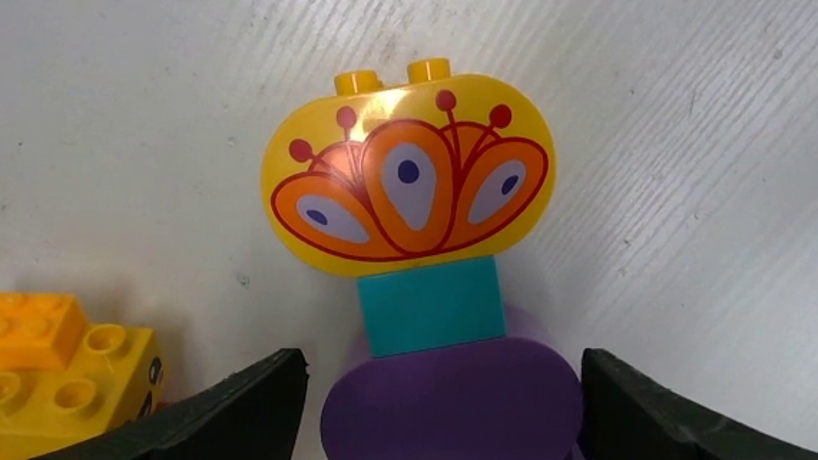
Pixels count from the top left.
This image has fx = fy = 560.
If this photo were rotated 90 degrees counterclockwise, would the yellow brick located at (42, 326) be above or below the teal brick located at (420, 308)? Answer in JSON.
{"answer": "below"}
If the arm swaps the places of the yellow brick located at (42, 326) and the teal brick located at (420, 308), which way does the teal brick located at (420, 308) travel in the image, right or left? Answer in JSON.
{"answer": "left"}
